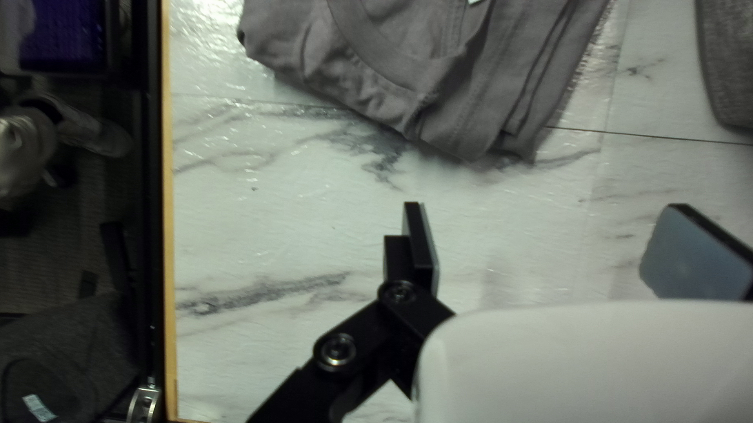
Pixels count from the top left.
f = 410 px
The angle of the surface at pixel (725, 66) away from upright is 10 deg.
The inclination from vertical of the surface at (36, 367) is 77 deg.
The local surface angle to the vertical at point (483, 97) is 83 deg.
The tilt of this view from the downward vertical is 12 deg.
